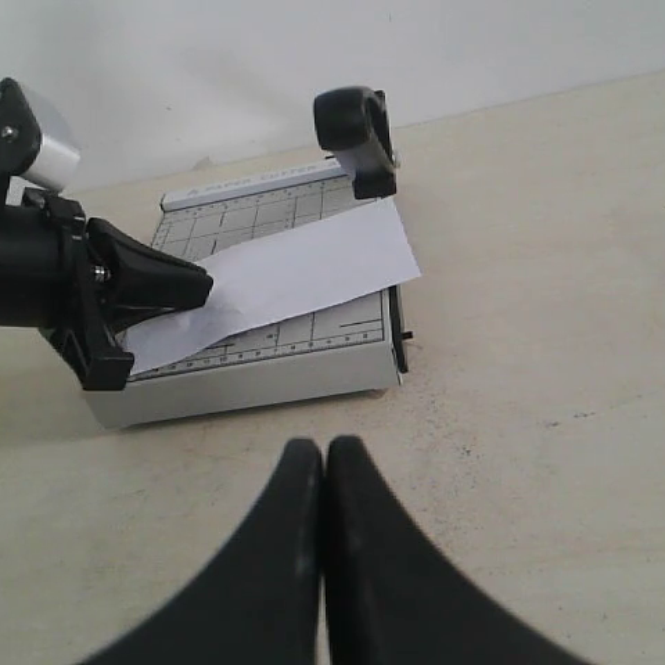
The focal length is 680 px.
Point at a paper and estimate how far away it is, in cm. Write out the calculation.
Position in the image: (344, 256)
Edges: (127, 331), (404, 234)
Size in the image = sqrt((404 - 127)^2 + (331 - 234)^2) = 293 px
True size ≈ 18.2 cm
Distance = focal length * true size / size in the image = 680 * 18.2 / 293 = 42.2 cm
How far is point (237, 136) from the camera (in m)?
0.68
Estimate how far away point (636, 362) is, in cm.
35.3
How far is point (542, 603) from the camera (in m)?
0.27
